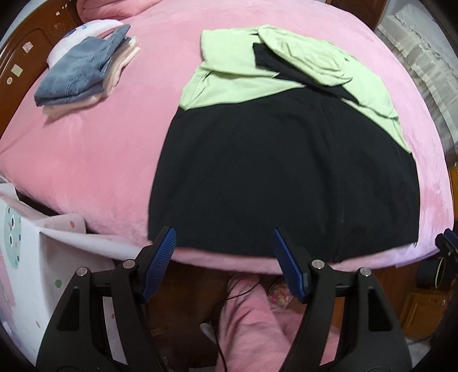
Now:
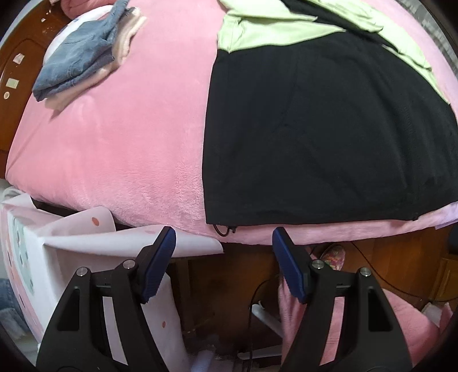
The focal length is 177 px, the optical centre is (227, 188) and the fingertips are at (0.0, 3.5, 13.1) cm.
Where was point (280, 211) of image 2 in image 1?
[201, 240]
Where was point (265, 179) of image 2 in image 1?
[191, 216]
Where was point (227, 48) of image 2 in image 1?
[185, 105]
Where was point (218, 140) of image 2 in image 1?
[162, 183]
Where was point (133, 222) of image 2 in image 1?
[99, 230]
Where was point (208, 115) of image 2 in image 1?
[159, 163]
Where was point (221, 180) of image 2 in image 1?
[160, 212]
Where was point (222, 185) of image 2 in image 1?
[161, 215]
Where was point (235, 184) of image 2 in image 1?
[170, 216]
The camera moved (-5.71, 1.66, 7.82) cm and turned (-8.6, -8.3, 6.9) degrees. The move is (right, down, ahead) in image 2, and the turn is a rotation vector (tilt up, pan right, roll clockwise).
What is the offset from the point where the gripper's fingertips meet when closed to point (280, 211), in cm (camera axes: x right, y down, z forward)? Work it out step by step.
Match in image 1: (201, 240)
Lens distortion: too large to triangulate
Depth by eye ≈ 19.4 cm
Right of the camera ≈ 6.1 cm
Down from the camera ≈ 2.6 cm
From the fingertips = (right, down, depth) - fingertips = (6.1, 2.6, 19.4) - (0.0, 3.5, 13.1) = (6.1, -0.9, 6.3) cm
Between the fingers? no
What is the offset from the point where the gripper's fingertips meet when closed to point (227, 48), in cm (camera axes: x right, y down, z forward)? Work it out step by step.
Match in image 1: (185, 105)
Lens distortion: too large to triangulate
Depth by eye ≈ 21.1 cm
Right of the camera ≈ 0.0 cm
Down from the camera ≈ -21.8 cm
From the fingertips = (right, down, depth) - fingertips = (0.0, -21.8, 21.1) - (0.0, 3.5, 13.1) = (0.0, -25.3, 8.0) cm
Between the fingers? no
